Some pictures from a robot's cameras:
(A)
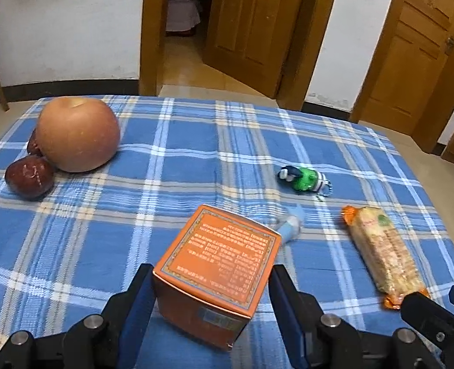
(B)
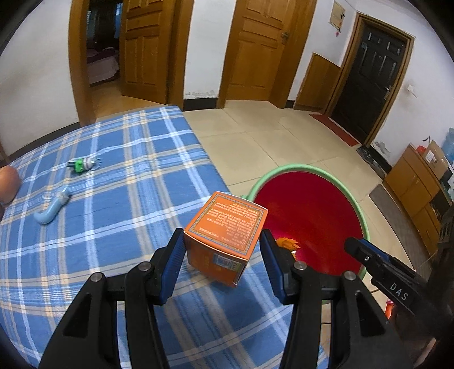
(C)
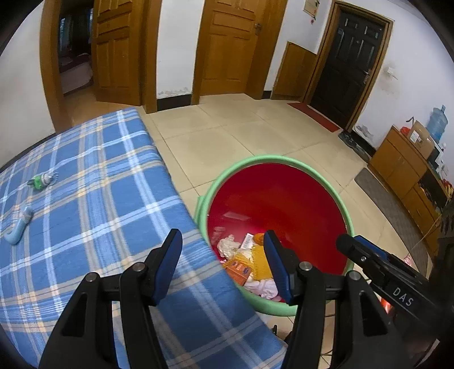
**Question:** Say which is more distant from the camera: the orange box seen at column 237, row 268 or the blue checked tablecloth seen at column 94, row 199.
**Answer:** The orange box, by depth.

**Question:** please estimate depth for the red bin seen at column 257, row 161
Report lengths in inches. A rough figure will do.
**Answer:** Estimated at 11 inches.

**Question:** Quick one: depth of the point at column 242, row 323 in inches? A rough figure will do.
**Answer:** Approximately 5 inches.

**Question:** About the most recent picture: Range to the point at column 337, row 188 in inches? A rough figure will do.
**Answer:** Estimated at 44 inches.

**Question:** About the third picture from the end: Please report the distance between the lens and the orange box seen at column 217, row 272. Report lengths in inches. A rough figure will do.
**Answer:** Maybe 4 inches.

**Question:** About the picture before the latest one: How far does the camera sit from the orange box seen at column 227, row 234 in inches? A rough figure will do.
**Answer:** It's about 4 inches away.

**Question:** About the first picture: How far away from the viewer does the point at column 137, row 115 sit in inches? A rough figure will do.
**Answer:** It's roughly 12 inches from the lens.

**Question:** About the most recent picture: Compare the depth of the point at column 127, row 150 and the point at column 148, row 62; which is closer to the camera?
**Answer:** The closer one is the point at column 127, row 150.

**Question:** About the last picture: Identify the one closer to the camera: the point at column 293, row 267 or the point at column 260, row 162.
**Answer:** That would be the point at column 293, row 267.

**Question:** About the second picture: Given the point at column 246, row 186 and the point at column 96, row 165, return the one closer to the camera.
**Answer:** Pretty sure it's the point at column 96, row 165.

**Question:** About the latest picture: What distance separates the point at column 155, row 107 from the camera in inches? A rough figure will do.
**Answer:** 55 inches from the camera.

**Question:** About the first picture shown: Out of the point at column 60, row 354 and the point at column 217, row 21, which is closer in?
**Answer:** Pretty sure it's the point at column 60, row 354.

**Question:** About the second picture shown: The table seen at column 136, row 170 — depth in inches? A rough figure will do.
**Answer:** It's roughly 9 inches from the lens.

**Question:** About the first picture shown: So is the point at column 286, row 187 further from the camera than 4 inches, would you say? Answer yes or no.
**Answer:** yes

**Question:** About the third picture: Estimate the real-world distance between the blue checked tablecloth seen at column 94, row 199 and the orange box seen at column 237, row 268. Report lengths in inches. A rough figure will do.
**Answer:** Close to 11 inches.

